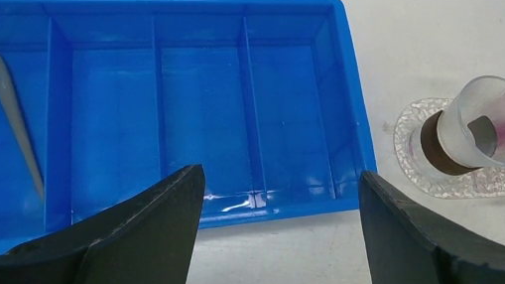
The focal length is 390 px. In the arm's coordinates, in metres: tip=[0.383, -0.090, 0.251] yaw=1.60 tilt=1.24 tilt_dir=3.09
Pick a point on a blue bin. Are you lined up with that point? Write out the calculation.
Blue bin: pixel (275, 88)
Where the gripper would land if lowered vertically: (237, 224)
Gap right in the image ~ 0.036 m
Gap up in the image ~ 0.149 m
Image right, in the arm's axes = (cos(yaw), sin(yaw)) = (cos(1.60), sin(1.60)) = (-0.029, 1.000)
Image up, in the arm's axes = (-sin(yaw), cos(yaw)) = (-1.000, -0.029)
Move = gap right * image right + gap up * image up = 0.036 * (-0.029, 1.000) + 0.149 * (-1.000, -0.029) = (-0.150, 0.032) m
New position = tip + move = (0.383, -0.090) + (-0.150, 0.032) = (0.233, -0.058) m
Distance to move = sqrt((-0.150)**2 + 0.032**2) = 0.153 m
Lined up (within 0.02 m)? 0.153 >= 0.02, so no
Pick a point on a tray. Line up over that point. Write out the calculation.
Tray: pixel (493, 185)
Where the gripper would land if lowered vertically: (237, 224)
Gap right in the image ~ 0.293 m
Gap up in the image ~ 0.062 m
Image right, in the arm's axes = (cos(yaw), sin(yaw)) = (cos(1.60), sin(1.60)) = (-0.029, 1.000)
Image up, in the arm's axes = (-sin(yaw), cos(yaw)) = (-1.000, -0.029)
Move = gap right * image right + gap up * image up = 0.293 * (-0.029, 1.000) + 0.062 * (-1.000, -0.029) = (-0.070, 0.291) m
New position = tip + move = (0.383, -0.090) + (-0.070, 0.291) = (0.313, 0.201) m
Distance to move = sqrt((-0.070)**2 + 0.291**2) = 0.299 m
Already lined up (within 0.02 m)? 0.299 >= 0.02, so no
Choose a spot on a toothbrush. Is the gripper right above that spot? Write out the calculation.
Toothbrush: pixel (12, 123)
Where the gripper would land if lowered vertically: (237, 224)
Gap right in the image ~ -0.197 m
Gap up in the image ~ 0.084 m
Image right, in the arm's axes = (cos(yaw), sin(yaw)) = (cos(1.60), sin(1.60)) = (-0.029, 1.000)
Image up, in the arm's axes = (-sin(yaw), cos(yaw)) = (-1.000, -0.029)
Move = gap right * image right + gap up * image up = -0.197 * (-0.029, 1.000) + 0.084 * (-1.000, -0.029) = (-0.078, -0.199) m
New position = tip + move = (0.383, -0.090) + (-0.078, -0.199) = (0.305, -0.289) m
Distance to move = sqrt((-0.078)**2 + (-0.199)**2) = 0.214 m
Lined up (within 0.02 m)? 0.214 >= 0.02, so no
